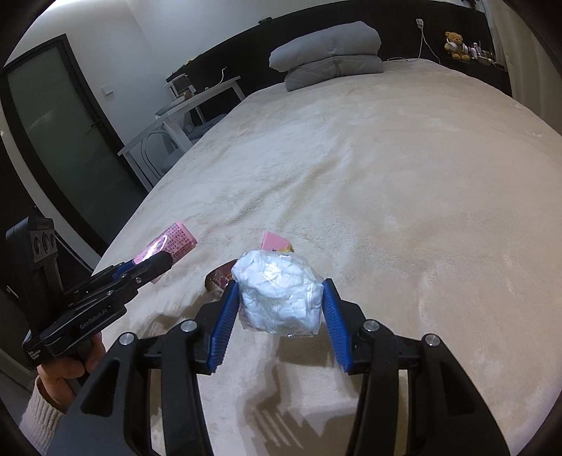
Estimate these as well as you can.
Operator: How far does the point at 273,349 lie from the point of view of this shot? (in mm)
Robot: Somewhere near 176 mm.
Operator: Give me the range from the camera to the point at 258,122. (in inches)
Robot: The camera is 29.3 in from the point at 258,122.
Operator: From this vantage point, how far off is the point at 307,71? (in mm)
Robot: Maybe 984 mm.
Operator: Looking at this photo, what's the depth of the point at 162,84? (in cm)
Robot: I'd estimate 146.3 cm.
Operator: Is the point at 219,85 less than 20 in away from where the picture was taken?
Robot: nope
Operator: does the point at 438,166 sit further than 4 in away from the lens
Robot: yep
